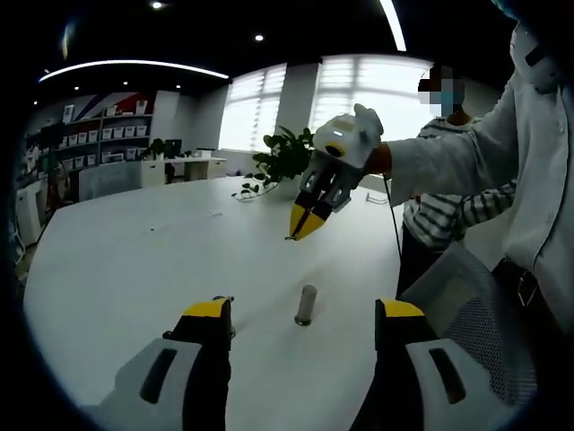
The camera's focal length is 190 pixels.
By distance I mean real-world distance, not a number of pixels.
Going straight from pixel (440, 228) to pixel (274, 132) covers 304 centimeters.
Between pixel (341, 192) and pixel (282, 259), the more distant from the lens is pixel (282, 259).
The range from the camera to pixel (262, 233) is 53 centimeters.
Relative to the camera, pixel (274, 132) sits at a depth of 301 centimeters.
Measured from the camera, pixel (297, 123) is 270 centimeters away.
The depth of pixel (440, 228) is 55 centimeters.
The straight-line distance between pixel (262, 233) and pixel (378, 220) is 57 centimeters.
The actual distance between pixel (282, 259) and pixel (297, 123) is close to 277 centimeters.
